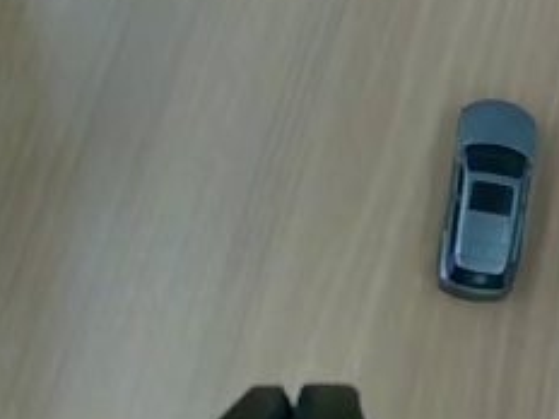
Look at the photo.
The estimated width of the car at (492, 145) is 2.5 cm.
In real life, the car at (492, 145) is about 6.6 cm long.
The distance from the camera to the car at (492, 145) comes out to 31.0 cm.
